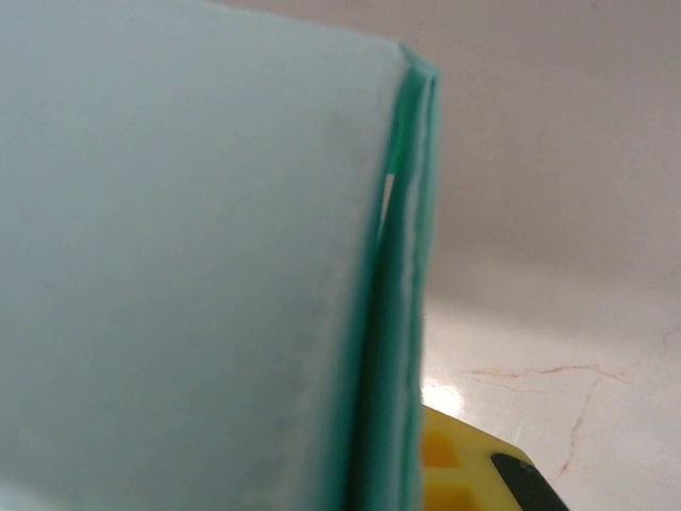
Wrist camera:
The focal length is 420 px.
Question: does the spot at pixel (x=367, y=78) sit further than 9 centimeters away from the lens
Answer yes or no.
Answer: Yes

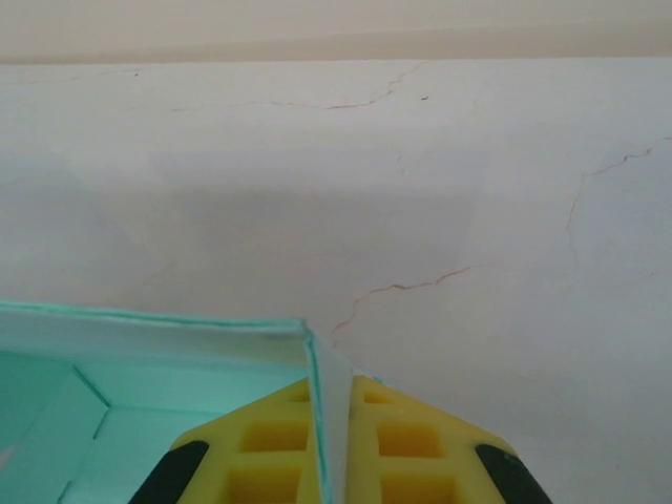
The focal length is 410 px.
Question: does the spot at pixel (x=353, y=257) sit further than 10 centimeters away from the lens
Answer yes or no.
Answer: Yes

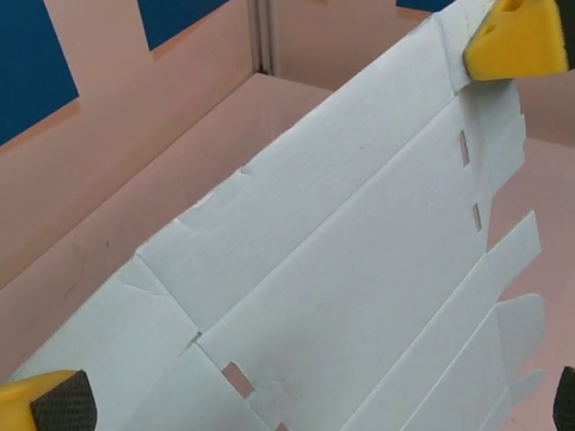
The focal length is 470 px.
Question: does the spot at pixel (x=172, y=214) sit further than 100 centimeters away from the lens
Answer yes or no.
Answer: No

